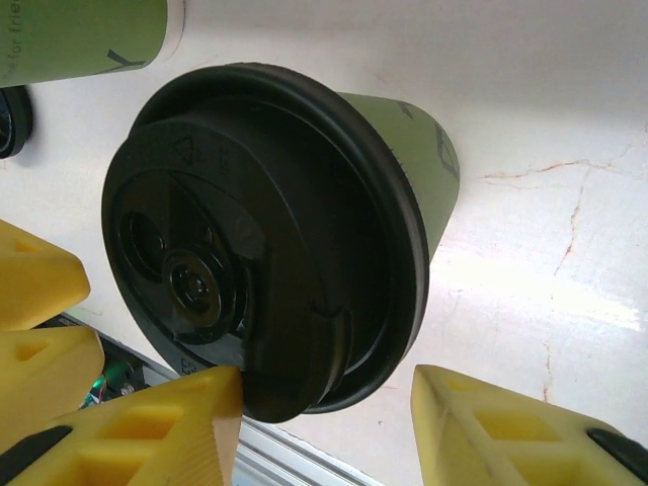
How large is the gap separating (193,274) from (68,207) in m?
0.319

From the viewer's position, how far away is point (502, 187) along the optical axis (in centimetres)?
16.4

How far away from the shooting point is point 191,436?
0.063 m

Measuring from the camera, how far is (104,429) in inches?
2.53

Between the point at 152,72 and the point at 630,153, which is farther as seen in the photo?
the point at 152,72

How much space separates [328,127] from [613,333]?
0.525 ft

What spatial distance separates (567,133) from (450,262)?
7.2 cm

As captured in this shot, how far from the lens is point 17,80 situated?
0.162 m

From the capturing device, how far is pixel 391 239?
7.5cm

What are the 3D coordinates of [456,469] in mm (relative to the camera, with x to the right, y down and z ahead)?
(22, 37, 65)

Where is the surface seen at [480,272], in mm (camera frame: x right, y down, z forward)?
(73, 14, 182)

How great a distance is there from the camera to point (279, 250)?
0.071 meters

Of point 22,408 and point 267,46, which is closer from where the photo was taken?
point 22,408

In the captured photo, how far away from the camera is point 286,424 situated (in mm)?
297

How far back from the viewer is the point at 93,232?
1.091 ft

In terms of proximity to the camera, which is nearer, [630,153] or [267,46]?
[630,153]

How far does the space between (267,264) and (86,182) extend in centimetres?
30.2
